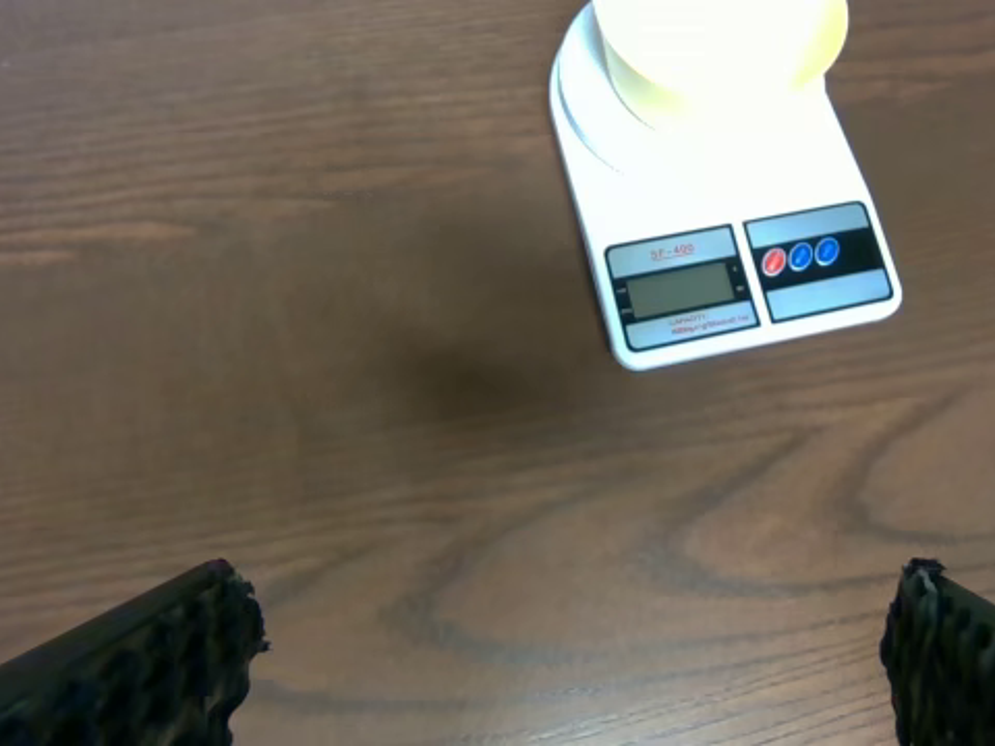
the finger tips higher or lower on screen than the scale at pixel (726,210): Lower.
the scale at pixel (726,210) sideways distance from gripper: Right by 7.6 centimeters.
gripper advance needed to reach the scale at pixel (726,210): 27.5 centimeters.
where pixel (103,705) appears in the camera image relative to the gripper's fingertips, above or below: Below.
